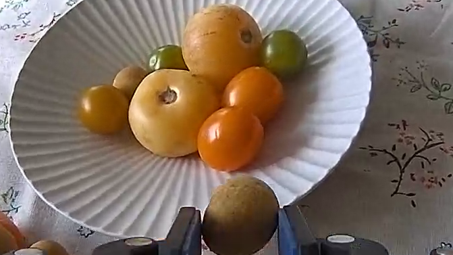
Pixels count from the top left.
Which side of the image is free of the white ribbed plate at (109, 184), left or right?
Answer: Right.
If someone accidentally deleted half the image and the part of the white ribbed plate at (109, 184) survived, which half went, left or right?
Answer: Right.
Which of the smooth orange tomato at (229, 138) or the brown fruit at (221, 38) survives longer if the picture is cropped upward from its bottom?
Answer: The brown fruit.
